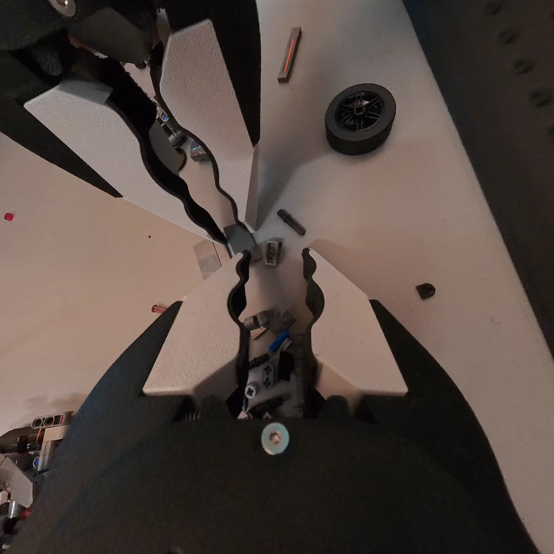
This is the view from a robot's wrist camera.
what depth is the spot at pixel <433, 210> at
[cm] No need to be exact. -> 14
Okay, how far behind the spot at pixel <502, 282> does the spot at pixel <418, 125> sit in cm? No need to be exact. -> 3
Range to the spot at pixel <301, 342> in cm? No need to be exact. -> 14
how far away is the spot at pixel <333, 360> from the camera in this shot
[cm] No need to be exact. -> 7
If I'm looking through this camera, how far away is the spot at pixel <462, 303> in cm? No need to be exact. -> 13
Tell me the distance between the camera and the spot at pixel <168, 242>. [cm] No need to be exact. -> 19
